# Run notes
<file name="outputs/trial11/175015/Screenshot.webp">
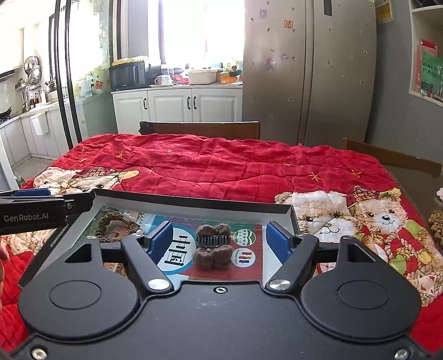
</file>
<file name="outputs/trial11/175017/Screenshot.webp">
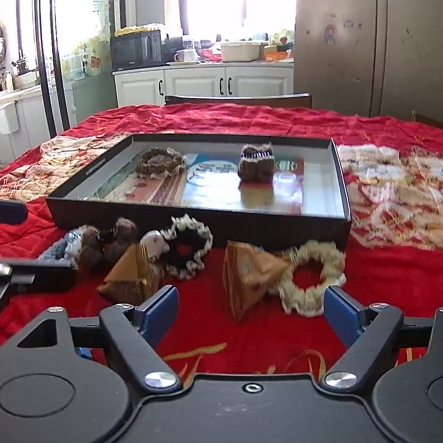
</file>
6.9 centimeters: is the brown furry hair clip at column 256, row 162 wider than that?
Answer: no
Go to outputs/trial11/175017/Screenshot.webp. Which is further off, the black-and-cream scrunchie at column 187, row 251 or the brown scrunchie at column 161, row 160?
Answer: the brown scrunchie
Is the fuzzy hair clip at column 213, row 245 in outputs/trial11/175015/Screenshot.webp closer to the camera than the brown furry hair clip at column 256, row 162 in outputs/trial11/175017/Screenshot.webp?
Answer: yes
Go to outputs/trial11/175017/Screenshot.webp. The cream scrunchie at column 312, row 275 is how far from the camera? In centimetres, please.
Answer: 24.6 centimeters
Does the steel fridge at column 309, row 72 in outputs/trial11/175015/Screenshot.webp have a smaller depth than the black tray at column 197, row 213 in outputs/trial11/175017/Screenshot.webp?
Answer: no
